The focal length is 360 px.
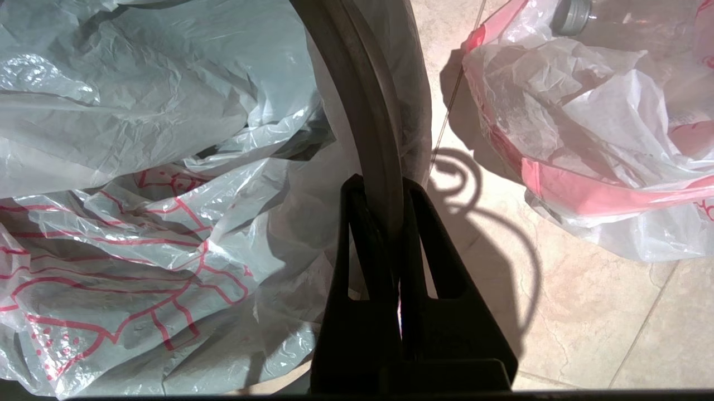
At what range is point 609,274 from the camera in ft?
1.319

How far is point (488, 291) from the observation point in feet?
1.383

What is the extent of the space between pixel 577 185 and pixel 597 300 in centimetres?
32.3

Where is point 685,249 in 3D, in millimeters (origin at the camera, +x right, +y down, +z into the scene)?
(205, 31, 218)

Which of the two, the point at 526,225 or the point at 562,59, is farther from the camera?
the point at 526,225

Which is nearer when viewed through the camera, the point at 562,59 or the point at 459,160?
the point at 562,59

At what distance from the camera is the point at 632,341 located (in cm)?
42.3

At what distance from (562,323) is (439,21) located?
369 mm

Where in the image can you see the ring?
(368,122)

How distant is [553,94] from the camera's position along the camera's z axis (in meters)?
0.160

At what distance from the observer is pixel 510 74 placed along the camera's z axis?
0.624 feet

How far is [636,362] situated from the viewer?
1.414 ft

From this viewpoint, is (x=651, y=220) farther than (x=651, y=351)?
No

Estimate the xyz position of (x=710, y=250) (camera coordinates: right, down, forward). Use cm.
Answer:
(21.6, 3.1, 21.4)

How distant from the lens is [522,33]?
0.298 m

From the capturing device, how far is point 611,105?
0.458 feet

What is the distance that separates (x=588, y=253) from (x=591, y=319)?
0.286 ft

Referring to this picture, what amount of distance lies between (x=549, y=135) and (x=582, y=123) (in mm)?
22
